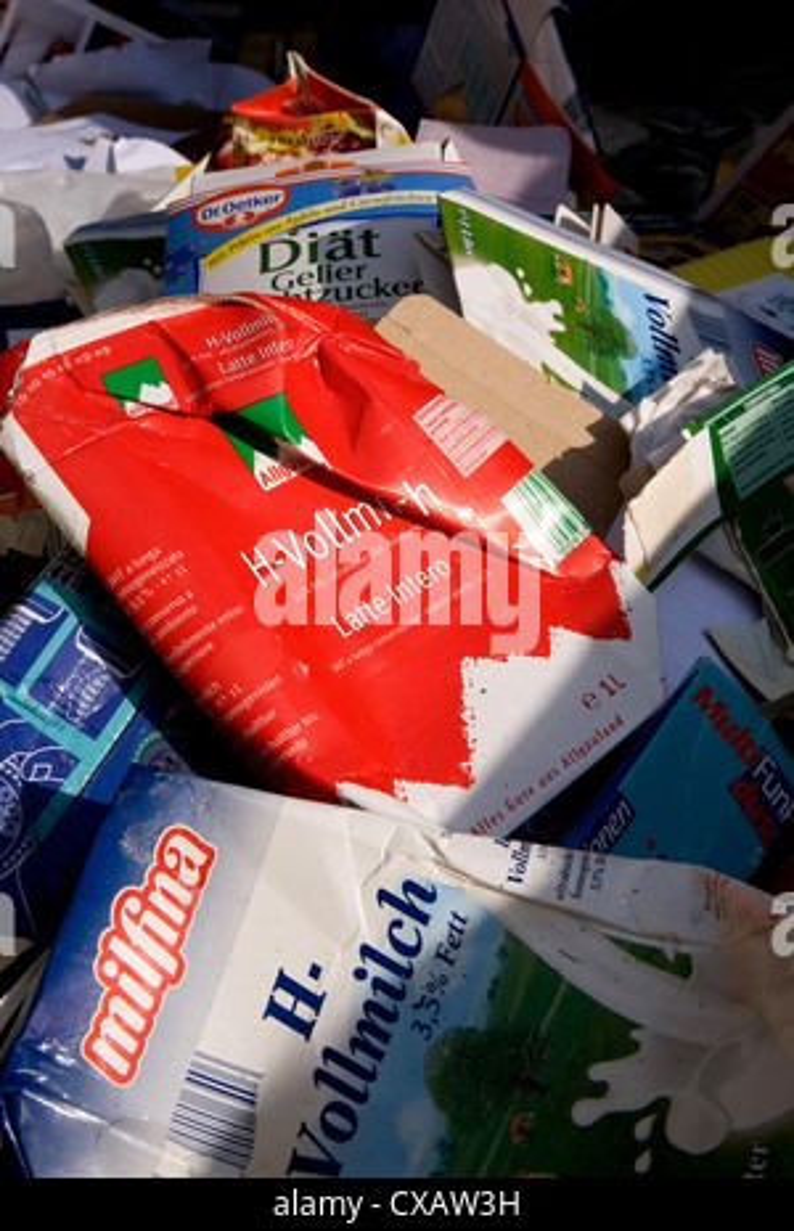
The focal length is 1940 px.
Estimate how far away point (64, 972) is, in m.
0.509
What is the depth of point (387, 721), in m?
0.569
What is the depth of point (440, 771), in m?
0.568
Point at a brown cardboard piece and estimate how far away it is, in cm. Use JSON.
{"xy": [517, 403], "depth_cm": 65.6}
